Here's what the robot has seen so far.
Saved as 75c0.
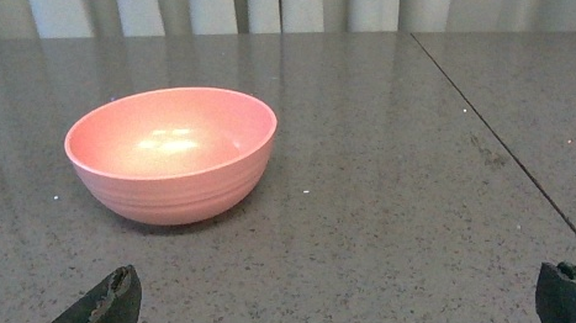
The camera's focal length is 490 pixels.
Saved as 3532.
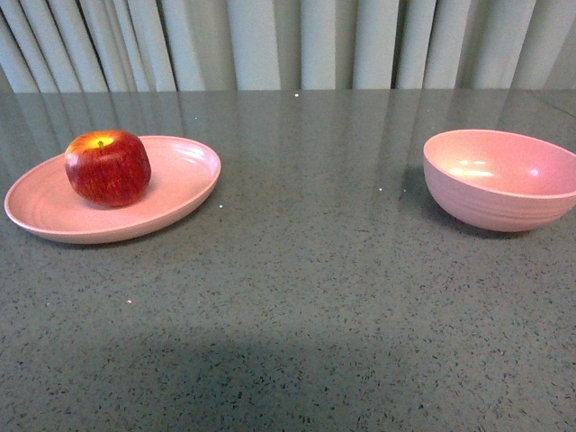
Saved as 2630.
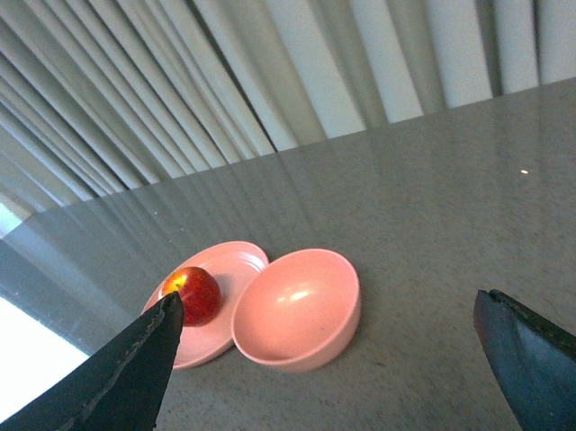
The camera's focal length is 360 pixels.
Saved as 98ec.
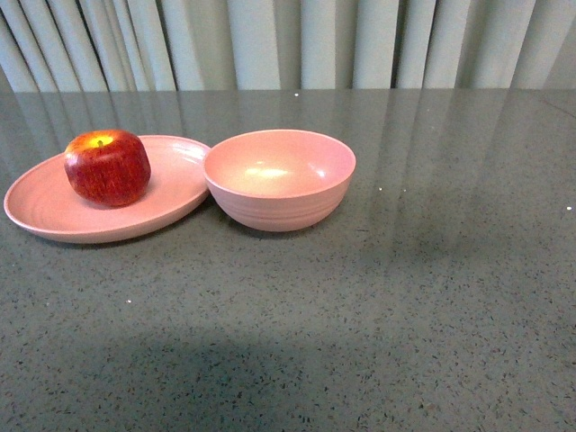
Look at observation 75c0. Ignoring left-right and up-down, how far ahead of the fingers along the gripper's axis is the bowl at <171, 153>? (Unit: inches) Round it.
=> Approx. 10 in
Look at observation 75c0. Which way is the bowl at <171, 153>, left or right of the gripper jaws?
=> Left
